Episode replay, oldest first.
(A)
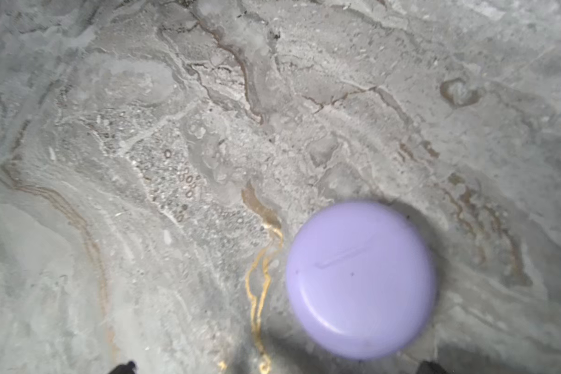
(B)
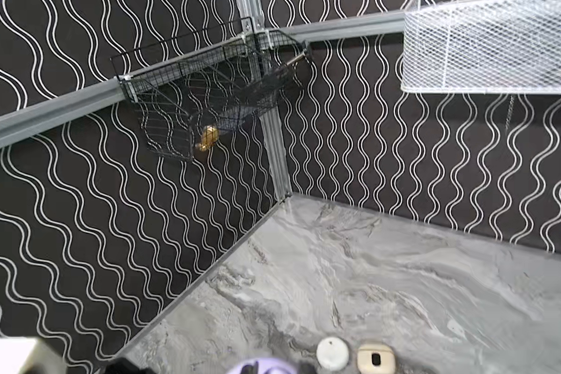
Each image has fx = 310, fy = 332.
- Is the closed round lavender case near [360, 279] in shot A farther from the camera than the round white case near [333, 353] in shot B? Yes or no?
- No
